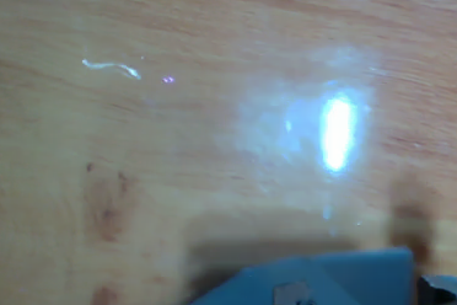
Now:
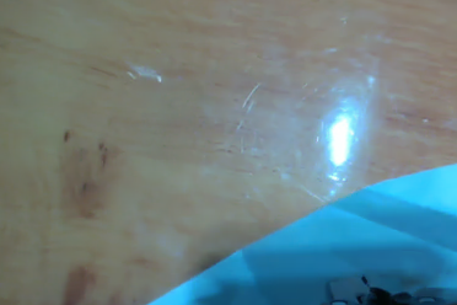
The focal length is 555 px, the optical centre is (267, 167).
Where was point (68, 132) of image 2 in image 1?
[90, 163]
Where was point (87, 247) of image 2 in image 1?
[110, 269]
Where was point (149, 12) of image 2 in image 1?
[161, 50]
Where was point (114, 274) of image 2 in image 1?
[136, 293]
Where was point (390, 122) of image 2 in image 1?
[385, 147]
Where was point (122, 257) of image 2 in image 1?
[142, 277]
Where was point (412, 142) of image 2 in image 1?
[406, 165]
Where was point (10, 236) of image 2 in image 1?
[39, 260]
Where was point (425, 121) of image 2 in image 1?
[418, 146]
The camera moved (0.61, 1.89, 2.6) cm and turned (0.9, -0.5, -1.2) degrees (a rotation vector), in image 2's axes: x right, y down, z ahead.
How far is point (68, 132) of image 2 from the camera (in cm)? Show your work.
Same point in image 1: (90, 163)
Lens distortion: small
Corrected for the turn = (90, 163) rotated by (-0.9, 0.5, 1.2) degrees = (95, 168)
Shift in y = 168 - 132 = 36 px
Pixels from centre = 168 - 167 = 1 px
Depth = (focal length * move down - pixels from centre * move ahead) / shift = (555 * 1.89 - 1 * 2.6) / 36 = (1048.95 - 2.6) / 36 = 1046.35 / 36 = 29.1 cm
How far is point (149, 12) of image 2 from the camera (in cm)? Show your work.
Same point in image 1: (161, 50)
Lens distortion: small
Corrected for the turn = (161, 50) rotated by (-0.9, 0.5, 1.2) degrees = (169, 57)
Shift in y = 57 - 12 = 45 px
Pixels from centre = 57 - 167 = -110 px
Depth = (focal length * move down - pixels from centre * move ahead) / shift = (555 * 1.89 - (-110) * 2.6) / 45 = (1048.95 - (-286)) / 45 = 1334.95 / 45 = 29.7 cm
